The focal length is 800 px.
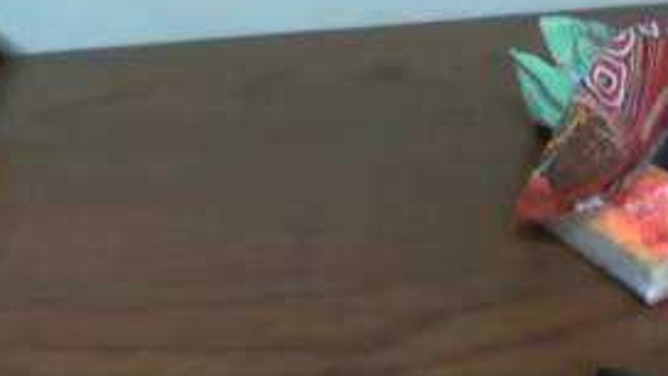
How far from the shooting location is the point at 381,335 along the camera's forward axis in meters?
0.347

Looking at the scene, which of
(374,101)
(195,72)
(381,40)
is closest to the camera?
(374,101)

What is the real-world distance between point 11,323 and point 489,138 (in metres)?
0.284

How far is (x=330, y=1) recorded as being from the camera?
59.6cm

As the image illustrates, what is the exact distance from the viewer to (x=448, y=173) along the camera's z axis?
451 millimetres

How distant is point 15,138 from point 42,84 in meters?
0.077

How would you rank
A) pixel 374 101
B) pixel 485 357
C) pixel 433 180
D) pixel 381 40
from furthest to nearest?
pixel 381 40 → pixel 374 101 → pixel 433 180 → pixel 485 357

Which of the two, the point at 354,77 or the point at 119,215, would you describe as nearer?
the point at 119,215

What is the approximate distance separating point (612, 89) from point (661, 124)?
29 millimetres

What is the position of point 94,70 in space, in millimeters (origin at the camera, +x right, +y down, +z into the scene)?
(-175, -87, 565)

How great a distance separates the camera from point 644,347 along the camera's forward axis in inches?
13.64

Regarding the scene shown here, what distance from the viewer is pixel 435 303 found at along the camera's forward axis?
0.364 metres

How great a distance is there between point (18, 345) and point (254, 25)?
1.109ft

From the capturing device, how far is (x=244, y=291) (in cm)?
36.7

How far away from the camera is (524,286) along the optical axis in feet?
1.232

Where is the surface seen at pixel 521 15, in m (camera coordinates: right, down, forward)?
(0.133, -0.127, 0.624)

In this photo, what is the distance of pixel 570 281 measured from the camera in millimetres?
380

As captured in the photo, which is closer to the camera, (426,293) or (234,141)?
(426,293)

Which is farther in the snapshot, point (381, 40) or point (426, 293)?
point (381, 40)

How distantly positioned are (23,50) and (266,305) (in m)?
0.346

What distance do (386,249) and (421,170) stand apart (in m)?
0.073

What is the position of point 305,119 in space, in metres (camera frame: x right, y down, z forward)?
(-0.019, -0.043, 0.501)

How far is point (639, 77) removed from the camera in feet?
1.356
